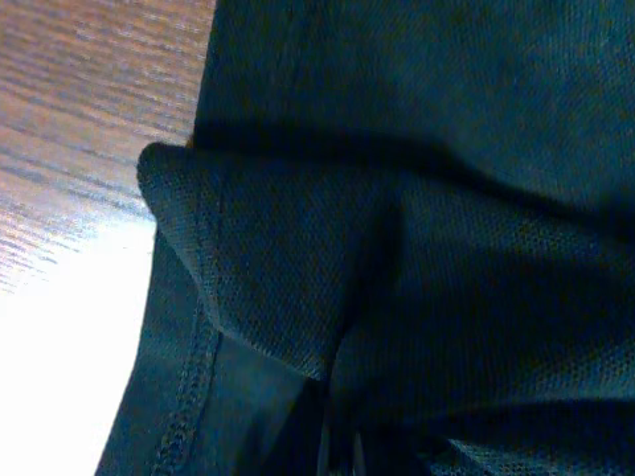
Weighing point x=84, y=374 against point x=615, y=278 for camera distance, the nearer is point x=615, y=278.
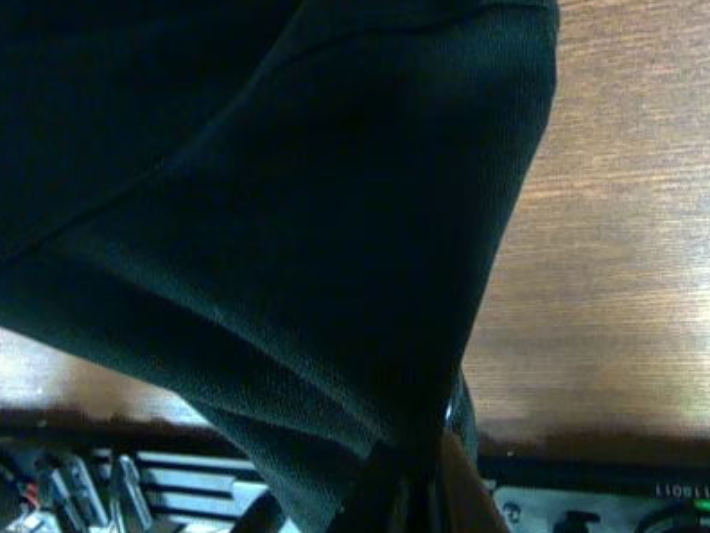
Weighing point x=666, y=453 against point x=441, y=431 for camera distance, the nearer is point x=441, y=431.
